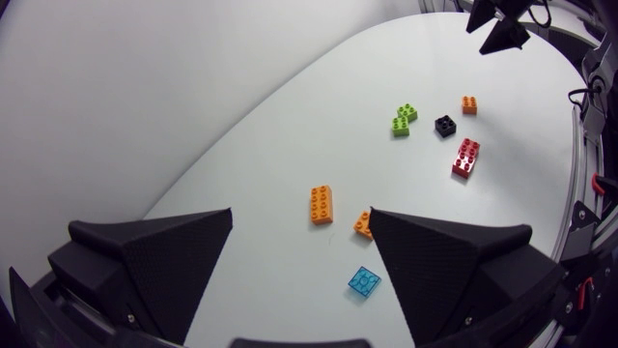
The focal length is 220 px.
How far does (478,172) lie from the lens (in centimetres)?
26.1

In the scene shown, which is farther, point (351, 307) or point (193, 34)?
point (193, 34)

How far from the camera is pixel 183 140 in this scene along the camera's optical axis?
26.68 inches

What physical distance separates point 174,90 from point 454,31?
970 millimetres

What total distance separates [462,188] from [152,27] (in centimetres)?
83.0

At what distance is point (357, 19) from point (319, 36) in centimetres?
24.1

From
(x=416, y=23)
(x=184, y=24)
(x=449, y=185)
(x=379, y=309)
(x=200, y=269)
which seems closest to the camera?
(x=200, y=269)

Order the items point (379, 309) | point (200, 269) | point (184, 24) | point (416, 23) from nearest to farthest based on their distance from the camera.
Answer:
point (200, 269) → point (379, 309) → point (184, 24) → point (416, 23)

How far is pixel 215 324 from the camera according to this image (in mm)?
293

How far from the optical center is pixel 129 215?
2.120 feet

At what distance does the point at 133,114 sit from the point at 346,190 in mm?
654

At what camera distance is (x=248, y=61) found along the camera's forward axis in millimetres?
686

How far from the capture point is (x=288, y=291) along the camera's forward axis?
0.293 m

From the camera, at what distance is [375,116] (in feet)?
1.486

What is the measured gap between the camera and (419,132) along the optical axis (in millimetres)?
368

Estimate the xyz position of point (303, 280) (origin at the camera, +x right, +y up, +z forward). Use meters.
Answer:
(0.007, -0.187, 0.296)

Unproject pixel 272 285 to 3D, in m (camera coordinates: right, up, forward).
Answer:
(-0.042, -0.207, 0.310)

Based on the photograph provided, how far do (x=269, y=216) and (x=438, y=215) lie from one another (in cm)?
29.9

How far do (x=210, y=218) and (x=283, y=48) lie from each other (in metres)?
0.772

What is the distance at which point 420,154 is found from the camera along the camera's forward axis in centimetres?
34.0

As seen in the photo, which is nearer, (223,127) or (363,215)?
(363,215)

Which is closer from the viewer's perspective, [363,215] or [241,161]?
[363,215]

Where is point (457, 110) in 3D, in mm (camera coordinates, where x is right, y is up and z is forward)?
(319, 94, 351)
